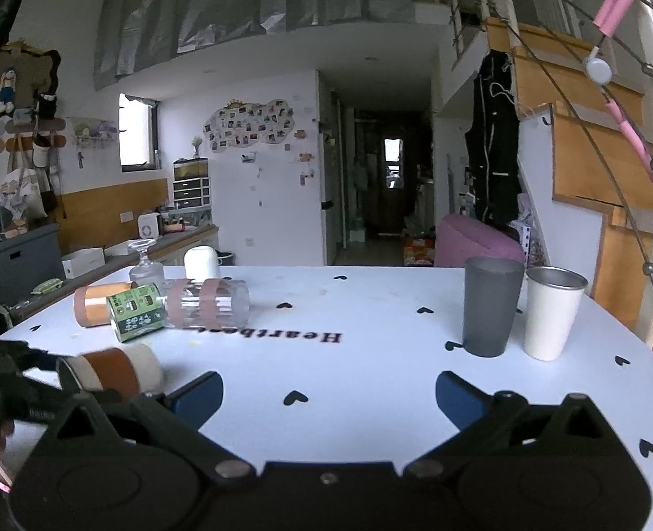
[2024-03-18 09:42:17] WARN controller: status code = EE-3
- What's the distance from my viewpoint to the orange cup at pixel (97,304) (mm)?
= 445
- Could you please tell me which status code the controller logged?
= The controller logged status code EE-3.
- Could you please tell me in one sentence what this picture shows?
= A black gripper reaches towards a white table with small black hearts on it, where cups and other containers are standing or lying, inside a room with wooden stairs.
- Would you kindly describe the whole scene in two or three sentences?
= In the foreground, a black gripper with dark blue pads is open in front of a white table decorated with black hearts and lettering. Several containers lie or stand on the left of the table, and a grey cup and a white cup stand on the right. Behind it are a counter, a white wall with a display of pictures, a doorway, a pink seat and wooden stairs.
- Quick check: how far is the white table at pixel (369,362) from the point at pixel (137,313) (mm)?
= 327
